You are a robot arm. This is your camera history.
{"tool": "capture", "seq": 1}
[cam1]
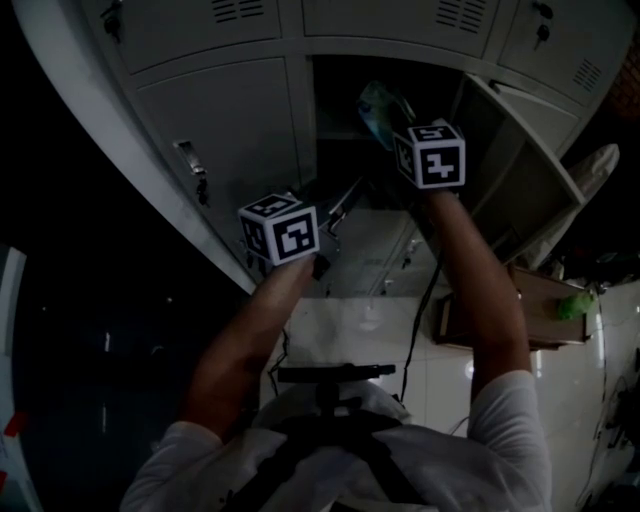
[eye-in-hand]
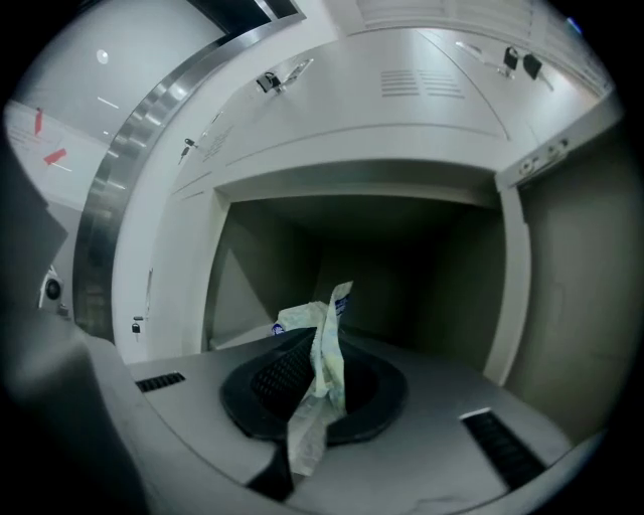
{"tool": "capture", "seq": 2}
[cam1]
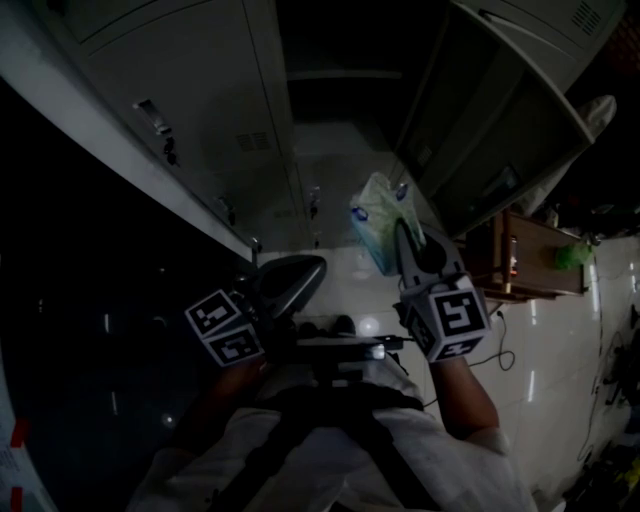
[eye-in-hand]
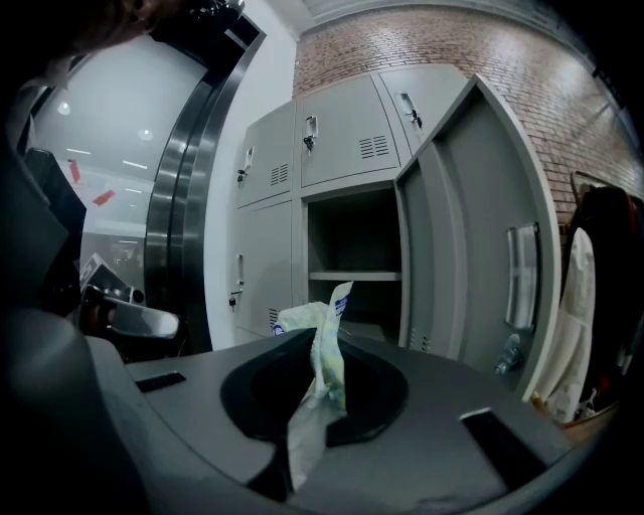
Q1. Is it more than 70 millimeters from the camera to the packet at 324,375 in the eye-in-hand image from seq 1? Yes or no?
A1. Yes

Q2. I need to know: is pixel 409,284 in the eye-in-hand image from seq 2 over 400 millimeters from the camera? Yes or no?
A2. No

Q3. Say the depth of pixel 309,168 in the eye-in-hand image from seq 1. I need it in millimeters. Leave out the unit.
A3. 97

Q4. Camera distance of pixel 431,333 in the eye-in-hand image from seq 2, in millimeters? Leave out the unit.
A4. 194

